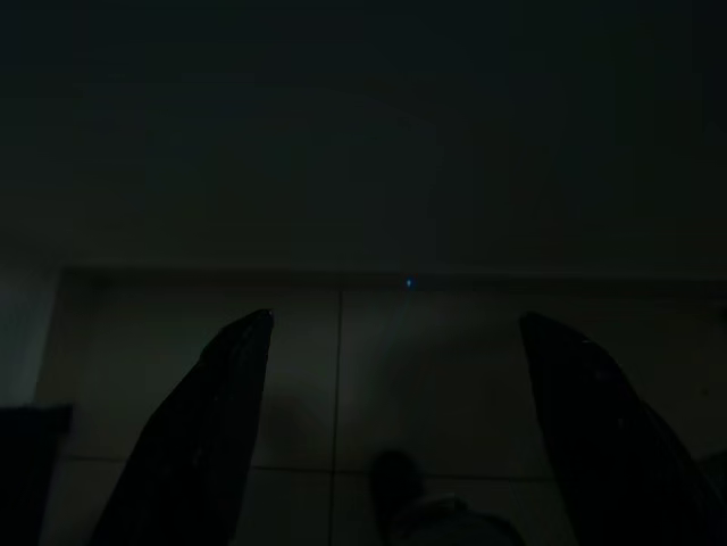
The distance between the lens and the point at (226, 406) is 0.077m.
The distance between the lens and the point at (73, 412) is 0.593m.
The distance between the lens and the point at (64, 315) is 0.582m.
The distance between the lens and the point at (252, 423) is 0.095m.
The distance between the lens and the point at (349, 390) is 0.604m.
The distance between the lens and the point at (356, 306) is 0.632m.
